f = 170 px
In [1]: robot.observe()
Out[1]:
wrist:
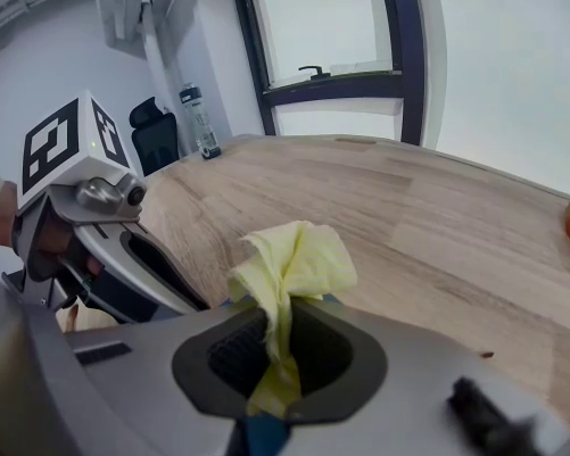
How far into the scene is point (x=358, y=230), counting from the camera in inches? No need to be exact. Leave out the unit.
7

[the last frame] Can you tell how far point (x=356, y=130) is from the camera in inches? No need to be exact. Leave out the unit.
29

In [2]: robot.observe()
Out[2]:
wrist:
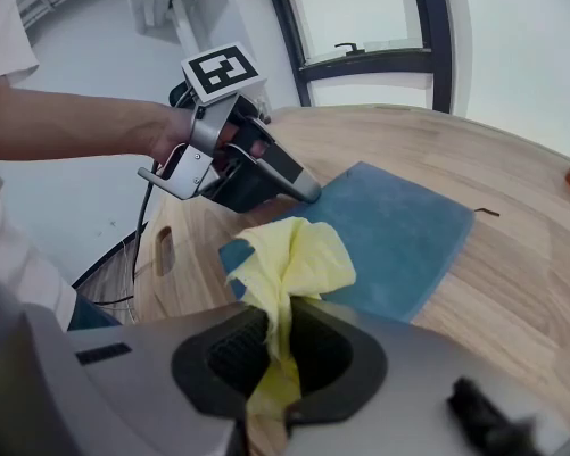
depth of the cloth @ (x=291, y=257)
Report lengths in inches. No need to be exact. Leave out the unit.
4

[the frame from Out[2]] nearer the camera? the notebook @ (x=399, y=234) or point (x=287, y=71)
notebook @ (x=399, y=234)

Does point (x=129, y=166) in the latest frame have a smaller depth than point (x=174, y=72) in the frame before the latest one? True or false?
False

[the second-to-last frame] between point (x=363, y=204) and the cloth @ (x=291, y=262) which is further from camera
point (x=363, y=204)

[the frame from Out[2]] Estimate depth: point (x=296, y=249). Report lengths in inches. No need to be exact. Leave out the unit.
4

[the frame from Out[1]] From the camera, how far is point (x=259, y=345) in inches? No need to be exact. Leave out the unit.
3

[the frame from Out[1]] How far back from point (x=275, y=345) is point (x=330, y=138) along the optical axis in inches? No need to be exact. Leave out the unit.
14

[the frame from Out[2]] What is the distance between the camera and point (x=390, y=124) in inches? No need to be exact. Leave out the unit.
12

